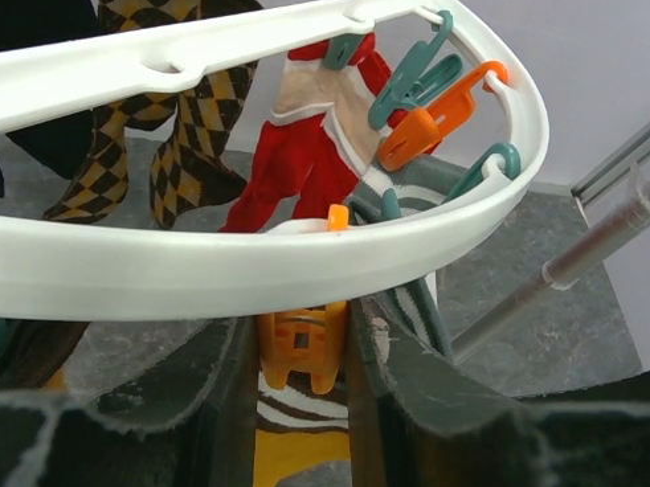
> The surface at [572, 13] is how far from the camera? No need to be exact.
Measured from the camera, the surface at [572, 13] is 24 inches away.
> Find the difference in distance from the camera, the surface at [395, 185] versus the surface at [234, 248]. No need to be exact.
Relative to the camera, the surface at [395, 185] is deeper than the surface at [234, 248] by 7 inches.
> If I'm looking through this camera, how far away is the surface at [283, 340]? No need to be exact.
The camera is separated from the surface at [283, 340] by 5 inches.
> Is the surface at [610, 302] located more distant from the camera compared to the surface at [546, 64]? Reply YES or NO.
YES
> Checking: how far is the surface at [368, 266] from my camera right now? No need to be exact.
The range from the camera to the surface at [368, 266] is 5 inches.
